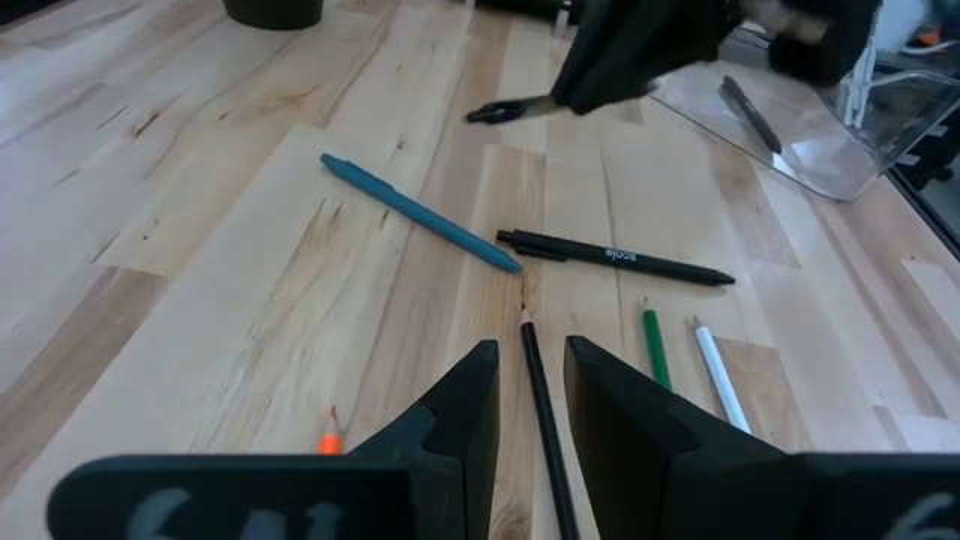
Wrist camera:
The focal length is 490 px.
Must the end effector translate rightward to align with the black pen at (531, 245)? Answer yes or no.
Yes.

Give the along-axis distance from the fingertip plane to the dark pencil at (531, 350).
Around 10.9 cm.

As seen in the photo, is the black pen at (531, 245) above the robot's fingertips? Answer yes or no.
Yes.

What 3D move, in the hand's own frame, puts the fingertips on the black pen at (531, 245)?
1.6 cm right, 2.5 cm down, 17.3 cm forward.

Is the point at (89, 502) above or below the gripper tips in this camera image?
Below.

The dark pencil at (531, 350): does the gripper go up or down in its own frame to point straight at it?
Down.

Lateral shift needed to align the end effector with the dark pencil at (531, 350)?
1.2 cm right.

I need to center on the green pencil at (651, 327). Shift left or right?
Right.

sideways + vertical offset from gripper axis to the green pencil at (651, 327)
7.7 cm right, 5.8 cm down.

